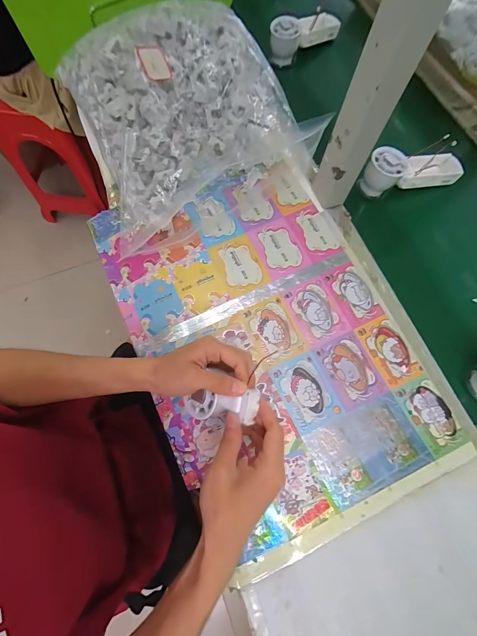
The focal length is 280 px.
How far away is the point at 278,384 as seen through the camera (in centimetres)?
37.5

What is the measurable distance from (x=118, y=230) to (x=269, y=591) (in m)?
0.511

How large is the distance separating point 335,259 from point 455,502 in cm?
33.5

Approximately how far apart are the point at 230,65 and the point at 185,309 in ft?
1.219

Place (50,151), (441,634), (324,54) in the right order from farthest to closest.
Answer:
1. (50,151)
2. (324,54)
3. (441,634)

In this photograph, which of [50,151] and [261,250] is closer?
[261,250]

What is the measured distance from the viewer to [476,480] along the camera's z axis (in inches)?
13.52

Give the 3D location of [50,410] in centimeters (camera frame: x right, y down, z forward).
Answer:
(-24.4, 12.1, 35.7)

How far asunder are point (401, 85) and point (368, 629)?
0.571 meters

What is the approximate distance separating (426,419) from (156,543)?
419 millimetres

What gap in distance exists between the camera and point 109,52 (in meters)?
0.396

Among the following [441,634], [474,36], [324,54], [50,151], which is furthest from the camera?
[50,151]

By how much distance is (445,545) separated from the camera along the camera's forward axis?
1.060ft

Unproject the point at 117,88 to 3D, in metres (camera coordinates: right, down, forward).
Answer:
(-0.173, -0.324, 0.410)

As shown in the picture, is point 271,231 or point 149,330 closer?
point 149,330

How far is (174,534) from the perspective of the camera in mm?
427

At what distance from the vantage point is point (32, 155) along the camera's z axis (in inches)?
43.11

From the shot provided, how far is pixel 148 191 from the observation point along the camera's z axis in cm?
42.9

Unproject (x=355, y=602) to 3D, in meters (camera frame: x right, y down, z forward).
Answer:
(0.127, 0.310, 0.303)

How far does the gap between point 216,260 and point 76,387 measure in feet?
0.822

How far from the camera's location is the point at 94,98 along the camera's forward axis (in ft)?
1.389

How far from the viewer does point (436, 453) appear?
13.74 inches

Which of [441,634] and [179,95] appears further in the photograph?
[179,95]
